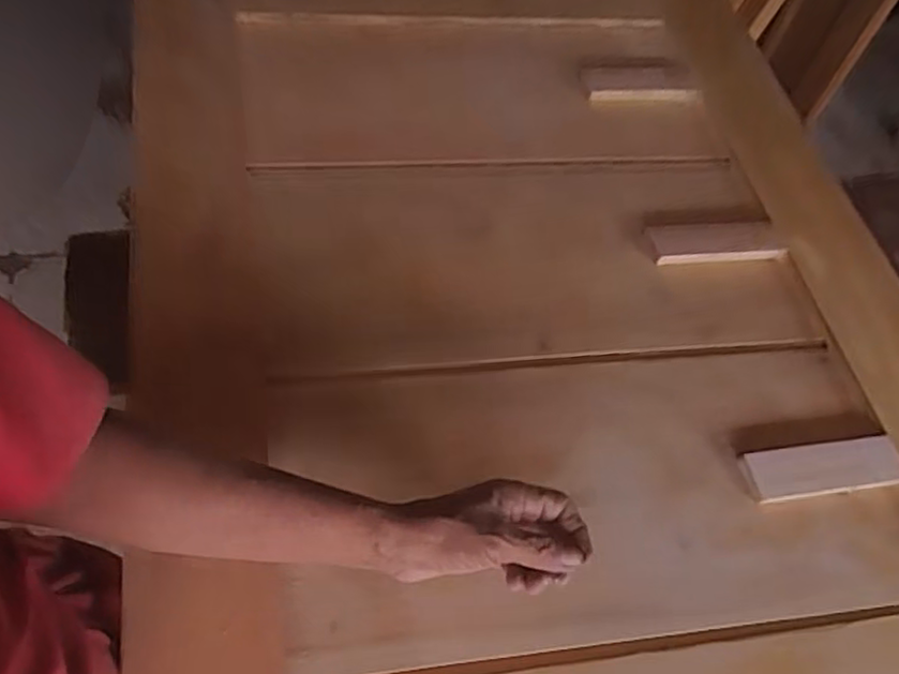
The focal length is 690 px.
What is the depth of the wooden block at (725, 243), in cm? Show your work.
Endpoints: (649, 246), (780, 240)
True span ≈ 14.4 cm
Span in the image = √((780 − 649)² + (246 − 240)²) = 131 px
Depth = focal length × true span ÷ span in the image = 690 × 14.4 ÷ 131 = 75.8 cm
